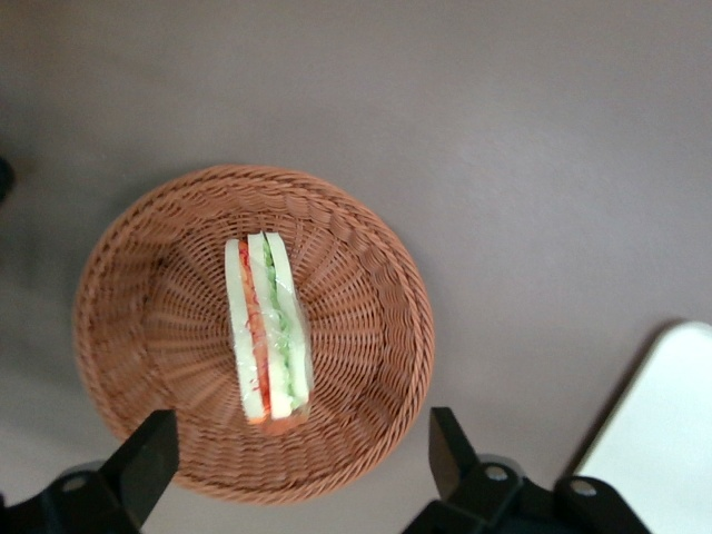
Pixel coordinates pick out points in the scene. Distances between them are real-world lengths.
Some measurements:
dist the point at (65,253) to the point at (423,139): 33 cm
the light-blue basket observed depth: not in this picture
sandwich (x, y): (267,329)
